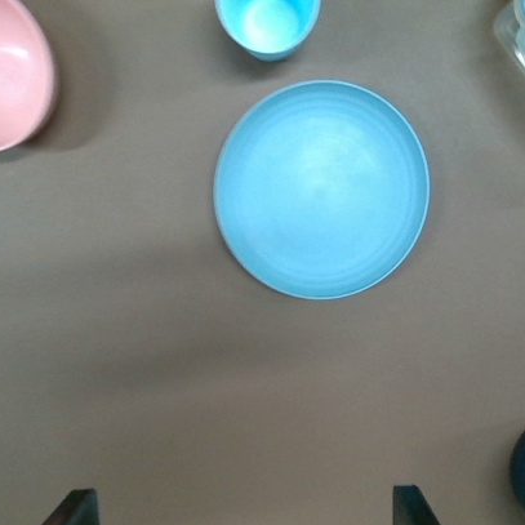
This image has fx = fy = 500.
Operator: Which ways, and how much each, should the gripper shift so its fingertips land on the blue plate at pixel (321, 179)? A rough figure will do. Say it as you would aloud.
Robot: two inches right / six inches up / thirteen inches forward
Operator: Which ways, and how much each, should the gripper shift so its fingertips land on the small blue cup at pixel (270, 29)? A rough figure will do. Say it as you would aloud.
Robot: zero inches right / eleven inches up / thirteen inches forward
